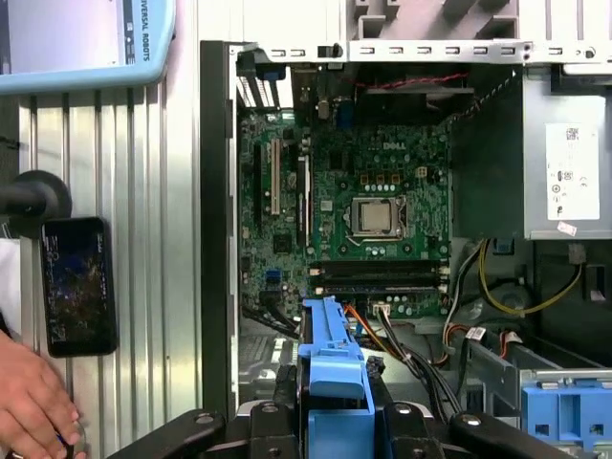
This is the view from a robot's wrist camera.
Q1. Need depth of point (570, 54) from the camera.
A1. ~292 mm.

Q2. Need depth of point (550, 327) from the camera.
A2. ~424 mm.

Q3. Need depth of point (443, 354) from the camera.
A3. ~423 mm.

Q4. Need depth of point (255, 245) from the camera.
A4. ~443 mm.

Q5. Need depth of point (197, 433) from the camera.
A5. ~96 mm.

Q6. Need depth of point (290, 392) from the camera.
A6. ~127 mm.

